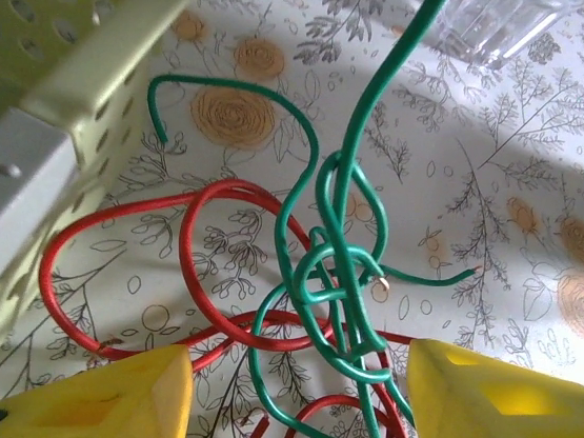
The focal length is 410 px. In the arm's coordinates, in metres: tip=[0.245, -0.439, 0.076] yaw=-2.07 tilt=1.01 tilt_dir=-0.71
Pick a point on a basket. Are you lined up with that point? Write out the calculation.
Basket: pixel (55, 36)
Where the gripper would land, going straight down: (253, 388)
Error right in the picture ≈ -0.079 m
Error up in the picture ≈ 0.103 m
Picture right, in the arm's axes = (cos(yaw), sin(yaw)) = (cos(-2.07), sin(-2.07)) = (-0.479, -0.878)
Picture up, in the arm's axes = (-sin(yaw), cos(yaw)) = (0.878, -0.479)
Move = error right * picture right + error up * picture up = -0.079 * (-0.479, -0.878) + 0.103 * (0.878, -0.479) = (0.128, 0.020) m
Target = tip + move = (0.245, -0.439) + (0.128, 0.020) = (0.373, -0.419) m
Distance to move = sqrt(0.128^2 + 0.020^2) = 0.130 m
Lined up (within 0.02 m)? 0.130 >= 0.02, so no
